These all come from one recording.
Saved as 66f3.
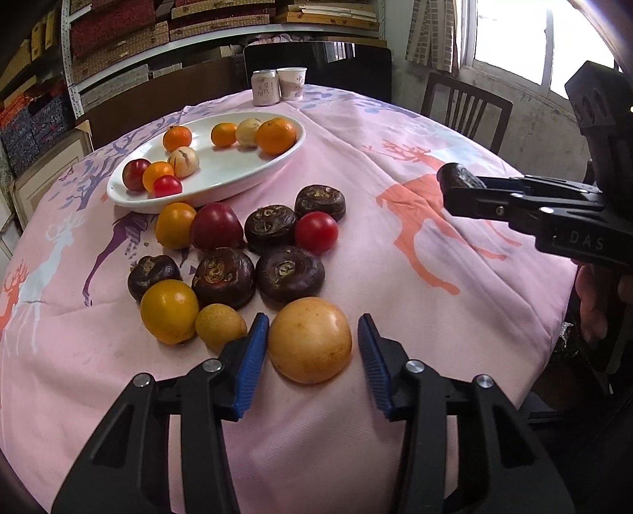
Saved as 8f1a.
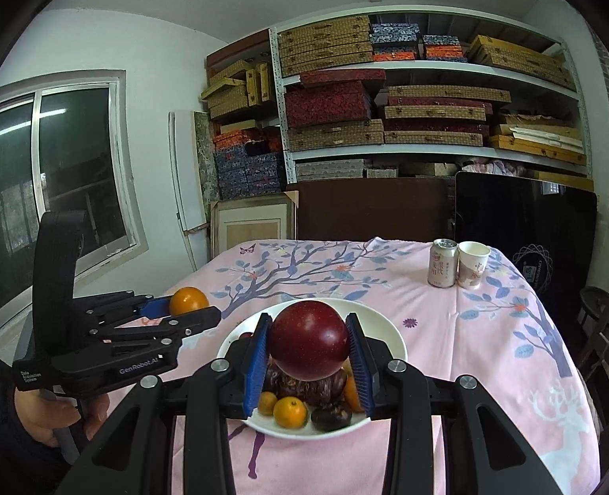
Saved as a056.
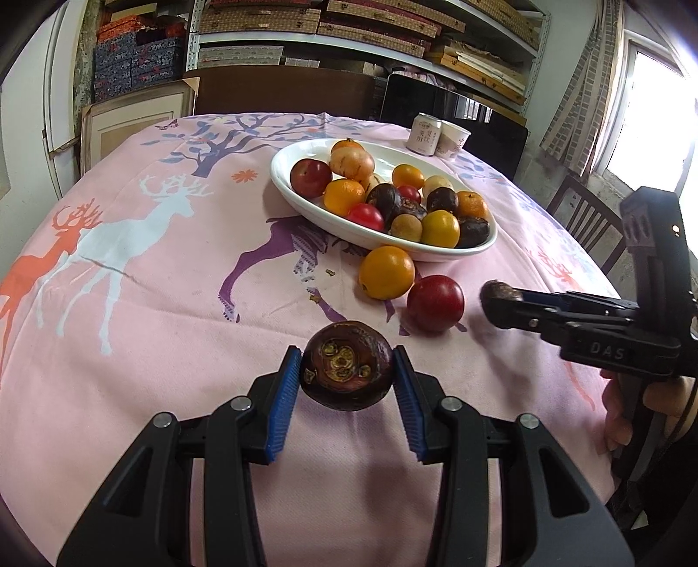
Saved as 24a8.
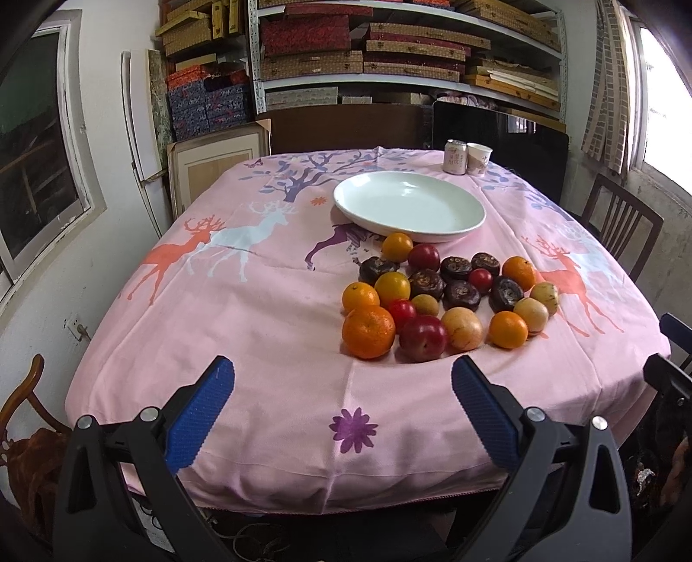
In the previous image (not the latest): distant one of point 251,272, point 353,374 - Point 251,272.
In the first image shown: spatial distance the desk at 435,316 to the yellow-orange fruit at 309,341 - 3.1 inches.
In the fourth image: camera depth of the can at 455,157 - 23.5 inches.
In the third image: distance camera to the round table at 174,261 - 6.8 inches.
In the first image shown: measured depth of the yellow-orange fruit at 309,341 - 4.0 inches.
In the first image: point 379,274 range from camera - 6.2 inches.
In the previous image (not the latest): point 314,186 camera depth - 9.3 inches.
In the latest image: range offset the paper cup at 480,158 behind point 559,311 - 13.3 inches.
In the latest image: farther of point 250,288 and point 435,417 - Point 250,288.
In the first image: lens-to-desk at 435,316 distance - 5.0 inches.
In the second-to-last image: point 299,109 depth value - 40.0 inches.
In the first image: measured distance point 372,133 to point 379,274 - 10.5 inches.
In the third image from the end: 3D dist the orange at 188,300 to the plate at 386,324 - 10.7 inches.
